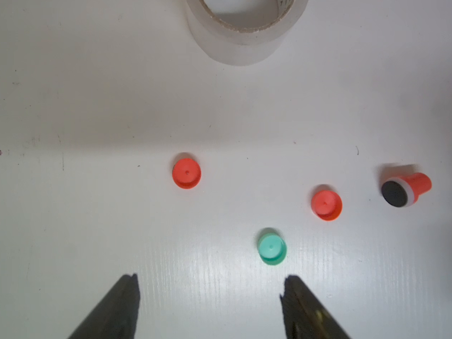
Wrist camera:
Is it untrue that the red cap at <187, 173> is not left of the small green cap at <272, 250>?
yes
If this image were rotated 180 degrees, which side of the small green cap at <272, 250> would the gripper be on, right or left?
right
